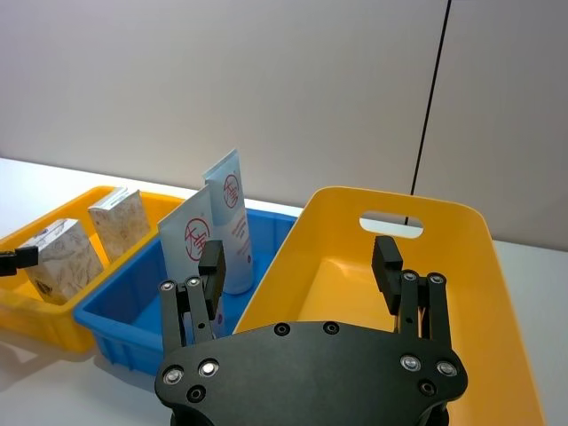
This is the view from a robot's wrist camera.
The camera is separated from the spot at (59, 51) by 0.618 metres.
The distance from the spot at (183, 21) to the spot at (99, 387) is 0.490 metres.
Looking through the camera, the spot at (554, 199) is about 0.481 metres away.
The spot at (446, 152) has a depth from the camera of 0.492 metres.
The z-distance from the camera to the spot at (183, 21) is 0.516 metres.
